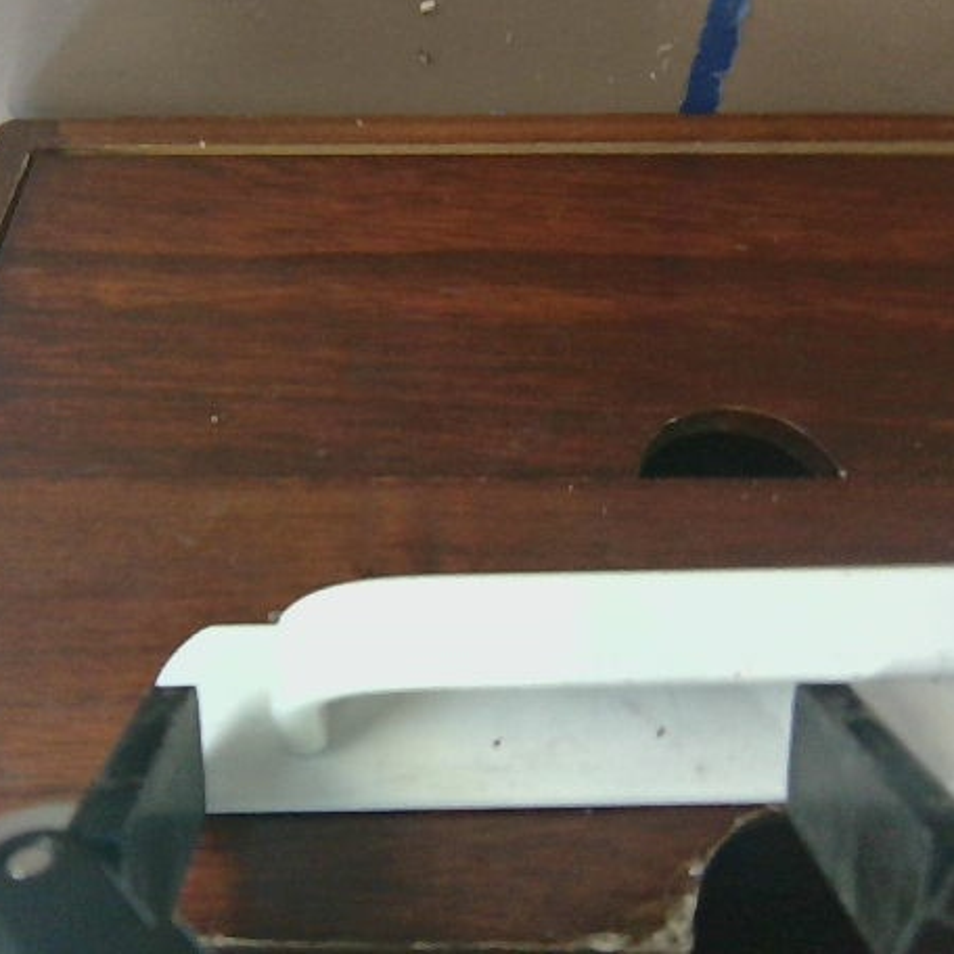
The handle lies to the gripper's right.
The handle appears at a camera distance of 5.4 inches.
